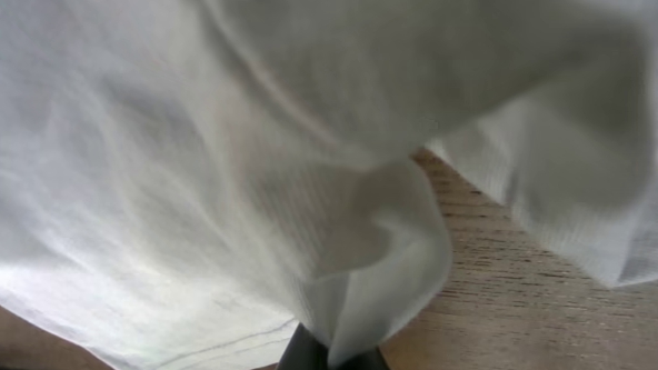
(1) Based on this photo, what's the distance between the surface at (117, 175) and the surface at (251, 177)?
Solution: 3.4 cm.
(2) Based on this photo, what's the distance between the surface at (457, 15) and the surface at (401, 137)?
Solution: 2.2 cm.
(3) Based on this photo, what's the distance between the surface at (203, 322) and the surface at (411, 86)?
Solution: 10.0 cm.
